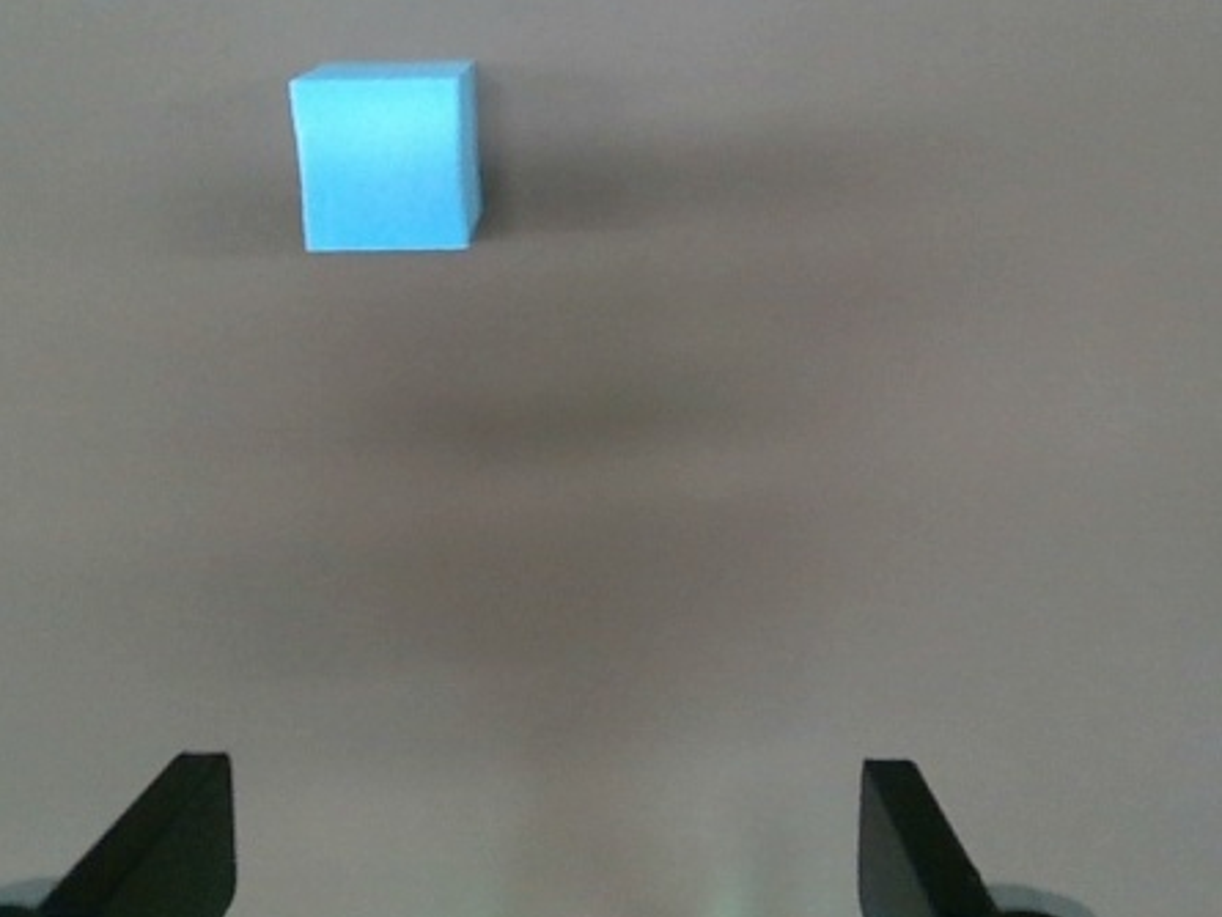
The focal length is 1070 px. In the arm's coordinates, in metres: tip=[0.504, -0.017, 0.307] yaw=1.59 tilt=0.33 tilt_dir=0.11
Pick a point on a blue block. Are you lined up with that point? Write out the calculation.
Blue block: at (385, 130)
Spot straight below the gripper: (567, 232)
Offset right in the image ≈ -0.059 m
Offset up in the image ≈ 0.056 m
Image right, in the arm's axes = (cos(yaw), sin(yaw)) = (cos(1.59), sin(1.59)) = (-0.019, 1.000)
Image up, in the arm's axes = (-sin(yaw), cos(yaw)) = (-1.000, -0.019)
Move = offset right · image right + offset up · image up = -0.059 · (-0.019, 1.000) + 0.056 · (-1.000, -0.019) = (-0.055, -0.060) m
New position = tip + move = (0.504, -0.017) + (-0.055, -0.060) = (0.449, -0.077) m
Distance to move = √((-0.055)² + (-0.060)²) = 0.081 m
Lined up (within 0.02 m)? 0.081 ≥ 0.02, so no
